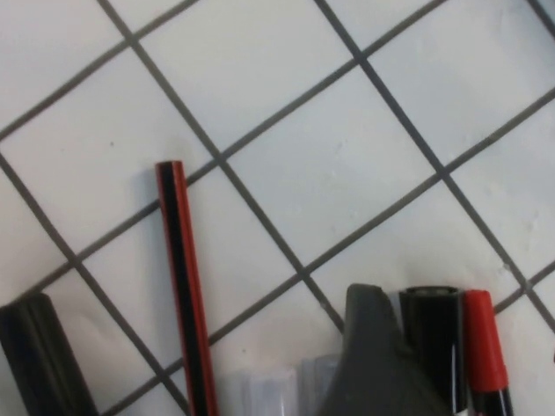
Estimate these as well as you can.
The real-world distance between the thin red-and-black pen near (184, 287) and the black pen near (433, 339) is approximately 6.5 centimetres.
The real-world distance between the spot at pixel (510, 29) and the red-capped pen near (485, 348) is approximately 8.6 centimetres.
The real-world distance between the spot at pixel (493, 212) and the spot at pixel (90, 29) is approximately 12.0 centimetres.
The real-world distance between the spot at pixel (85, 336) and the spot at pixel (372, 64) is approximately 10.7 centimetres.
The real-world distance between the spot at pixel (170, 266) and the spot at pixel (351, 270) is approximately 4.9 centimetres.
